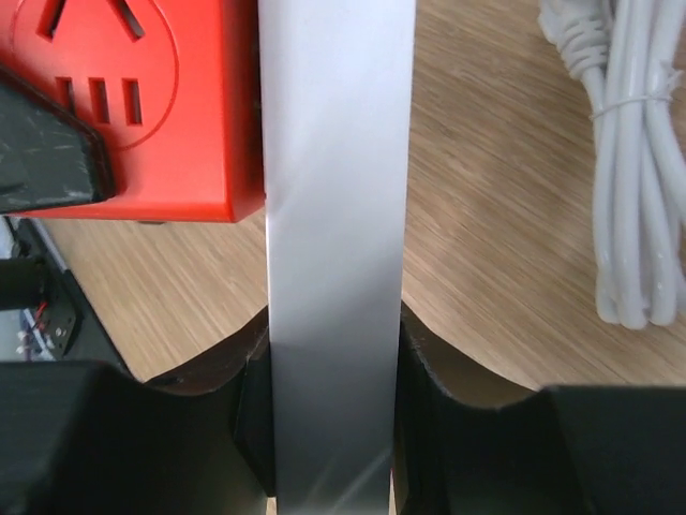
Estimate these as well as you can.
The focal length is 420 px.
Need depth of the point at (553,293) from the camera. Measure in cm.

It's about 19.9 centimetres away.

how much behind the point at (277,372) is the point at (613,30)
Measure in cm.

It's 5.9 centimetres farther away.

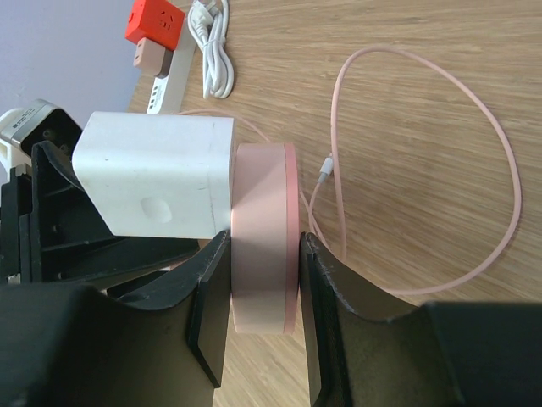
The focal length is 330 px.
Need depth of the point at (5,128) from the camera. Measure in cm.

It's about 23.3 centimetres away.

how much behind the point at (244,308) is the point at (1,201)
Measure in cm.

It's 5.4 centimetres farther away.

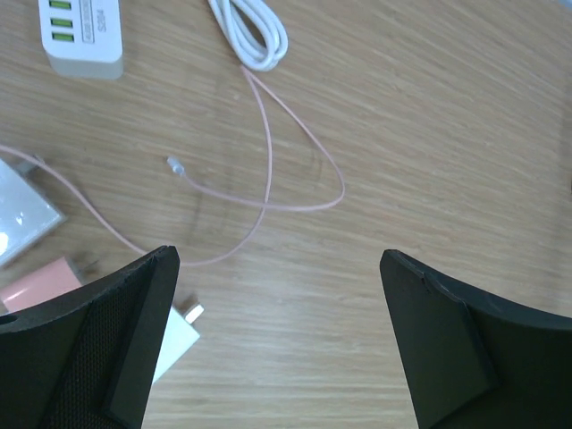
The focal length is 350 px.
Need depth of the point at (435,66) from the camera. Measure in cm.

It's about 41.4 centimetres away.

